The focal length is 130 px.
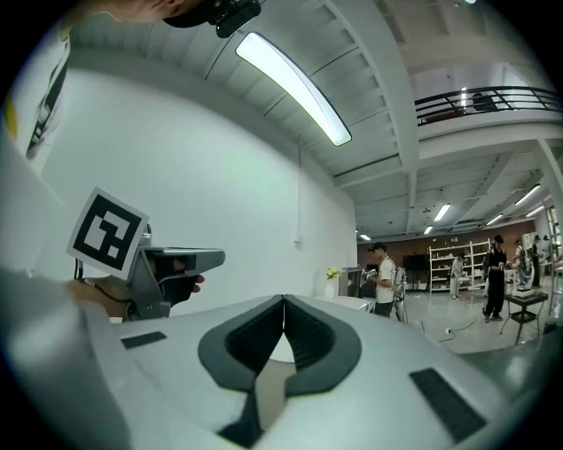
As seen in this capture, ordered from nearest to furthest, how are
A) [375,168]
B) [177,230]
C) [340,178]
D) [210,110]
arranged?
[177,230] → [210,110] → [375,168] → [340,178]

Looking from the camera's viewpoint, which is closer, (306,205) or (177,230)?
(177,230)

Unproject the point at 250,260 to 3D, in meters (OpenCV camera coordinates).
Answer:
(-0.218, 0.252, 0.906)

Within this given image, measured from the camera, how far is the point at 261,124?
1155 millimetres

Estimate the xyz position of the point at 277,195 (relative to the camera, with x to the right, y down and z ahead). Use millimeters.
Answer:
(-32, -267, 1181)

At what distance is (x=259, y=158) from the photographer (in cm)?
108.9

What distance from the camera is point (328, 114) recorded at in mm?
867

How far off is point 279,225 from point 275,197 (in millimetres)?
253

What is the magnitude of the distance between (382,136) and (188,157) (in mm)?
2047

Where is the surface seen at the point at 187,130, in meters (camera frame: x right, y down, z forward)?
(-0.629, -0.632, 0.678)

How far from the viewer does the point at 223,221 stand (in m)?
0.814

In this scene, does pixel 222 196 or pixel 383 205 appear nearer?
pixel 222 196

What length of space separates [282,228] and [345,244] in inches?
60.04

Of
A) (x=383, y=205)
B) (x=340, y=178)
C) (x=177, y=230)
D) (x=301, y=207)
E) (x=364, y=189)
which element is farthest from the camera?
(x=383, y=205)

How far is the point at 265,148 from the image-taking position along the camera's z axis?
3.790 ft

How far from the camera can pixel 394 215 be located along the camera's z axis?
3516mm

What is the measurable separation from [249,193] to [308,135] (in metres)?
1.162

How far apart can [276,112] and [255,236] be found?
133.0cm

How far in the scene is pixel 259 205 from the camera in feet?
3.368

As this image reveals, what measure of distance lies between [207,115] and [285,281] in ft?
4.904

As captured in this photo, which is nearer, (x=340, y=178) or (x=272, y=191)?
(x=272, y=191)

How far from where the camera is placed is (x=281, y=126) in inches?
53.47

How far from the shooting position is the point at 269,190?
44.28 inches
